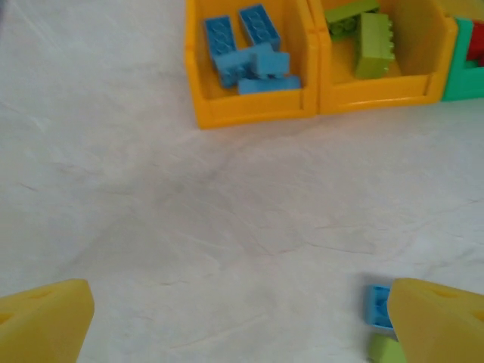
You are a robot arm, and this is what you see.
Wrist camera view: which way, up or down, to aim the gripper at the loose blue brick at (377,305)?
A. up
B. down
B. down
If the gripper moves 6 centimeters in the direction it points, is it still short of the loose blue brick at (377,305), or not?
A. No
B. Yes
B. Yes
What lateral offset do the fingertips have to make up to be aligned with the loose blue brick at (377,305)?
A. right 11.1 centimeters
B. left 11.1 centimeters
A. right 11.1 centimeters
